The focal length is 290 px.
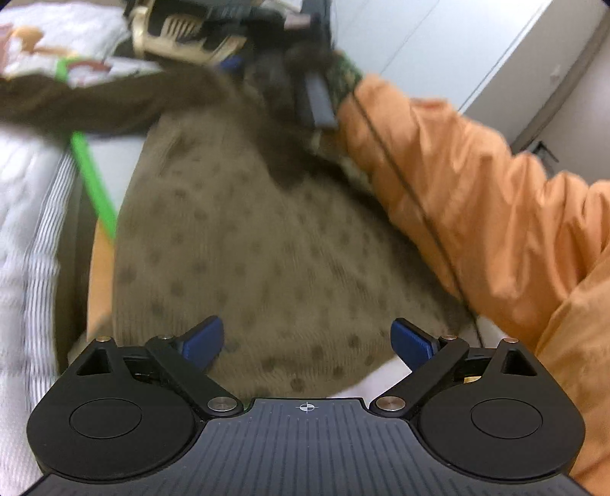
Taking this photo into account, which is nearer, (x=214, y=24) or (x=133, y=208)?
(x=133, y=208)

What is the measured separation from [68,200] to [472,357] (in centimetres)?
28.4

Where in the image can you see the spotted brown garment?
(267,237)

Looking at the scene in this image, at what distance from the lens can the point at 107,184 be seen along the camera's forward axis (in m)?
0.180

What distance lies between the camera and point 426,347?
3.94 inches

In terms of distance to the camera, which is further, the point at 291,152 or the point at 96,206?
the point at 291,152

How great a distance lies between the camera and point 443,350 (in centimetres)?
8.4

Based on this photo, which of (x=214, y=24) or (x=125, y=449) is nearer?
(x=125, y=449)

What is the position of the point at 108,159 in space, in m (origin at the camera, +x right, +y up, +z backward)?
(-0.169, 0.077, -0.196)

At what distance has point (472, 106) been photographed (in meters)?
0.725

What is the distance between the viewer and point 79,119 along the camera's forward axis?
0.185m

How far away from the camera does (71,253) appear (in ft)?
0.493

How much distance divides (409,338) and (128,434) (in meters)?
0.110

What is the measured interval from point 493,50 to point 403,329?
99.5 cm

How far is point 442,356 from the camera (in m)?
0.080

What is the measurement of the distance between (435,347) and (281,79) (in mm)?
282

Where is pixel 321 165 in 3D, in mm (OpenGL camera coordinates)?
(19, 94, -314)

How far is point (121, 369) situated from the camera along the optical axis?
0.218ft
